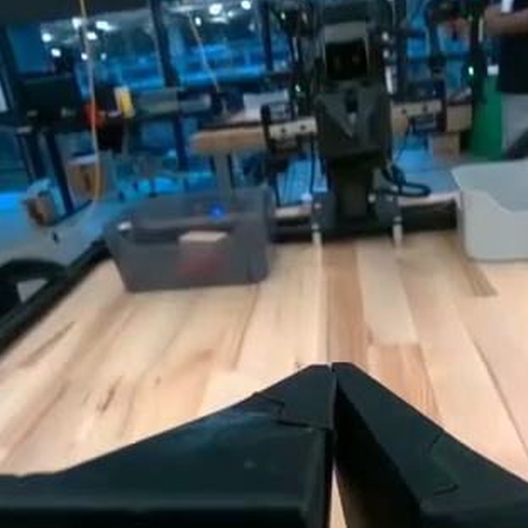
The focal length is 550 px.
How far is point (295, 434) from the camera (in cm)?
7.2
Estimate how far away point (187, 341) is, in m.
0.53
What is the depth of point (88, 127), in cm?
426.9
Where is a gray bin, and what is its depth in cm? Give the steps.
Position in the image: (190, 239)
Edge pixels: (109, 247), (270, 234)
Size in pixels = sqrt((270 - 109)^2 + (247 - 234)^2) = 162 px
Actual size: about 18.9 cm
Depth = focal length * actual size / size in pixels = 550 * 18.9 / 162 = 64.2 cm
